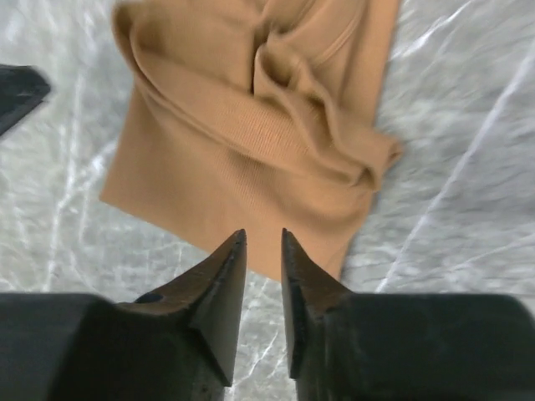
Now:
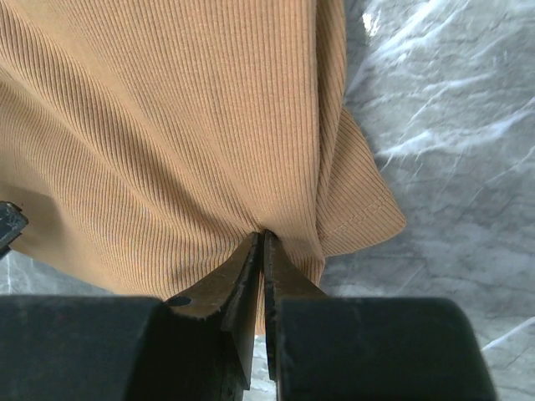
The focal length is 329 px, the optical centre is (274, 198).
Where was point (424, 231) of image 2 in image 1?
[396, 112]
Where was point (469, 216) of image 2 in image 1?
[419, 95]
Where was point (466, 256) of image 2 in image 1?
[423, 121]
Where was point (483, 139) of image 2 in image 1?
[416, 47]
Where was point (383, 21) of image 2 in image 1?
out of view
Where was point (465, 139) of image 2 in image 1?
[407, 50]
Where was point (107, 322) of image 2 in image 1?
on the gripper
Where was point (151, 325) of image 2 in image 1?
on the gripper
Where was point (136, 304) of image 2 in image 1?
on the gripper
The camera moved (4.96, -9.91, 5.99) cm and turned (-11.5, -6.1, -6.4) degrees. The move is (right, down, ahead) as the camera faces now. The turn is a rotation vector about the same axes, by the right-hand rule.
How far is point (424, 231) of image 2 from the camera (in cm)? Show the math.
In image 1: (396, 112)
Lens distortion: small
Corrected for the turn = (396, 112) rotated by (11.5, 6.1, 6.4) degrees = (463, 49)
Shift in y = 49 − 231 = -182 px
Pixels from centre = 49 − 198 = -149 px
Depth = (focal length × move down − pixels from centre × move ahead) ÷ shift = (329 × (-9.91) − (-149) × 5.99) ÷ (-182) = (-3260.39 − (-892.51)) ÷ (-182) = -2367.88 ÷ (-182) = 13.0 cm
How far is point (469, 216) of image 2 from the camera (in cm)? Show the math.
In image 1: (419, 95)
Lens distortion: small
Corrected for the turn = (419, 95) rotated by (11.5, 6.1, 6.4) degrees = (495, 30)
Shift in y = 30 − 216 = -186 px
Pixels from centre = 30 − 198 = -168 px
Depth = (focal length × move down − pixels from centre × move ahead) ÷ shift = (329 × (-9.91) − (-168) × 5.99) ÷ (-186) = (-3260.39 − (-1006.32)) ÷ (-186) = -2254.07 ÷ (-186) = 12.1 cm
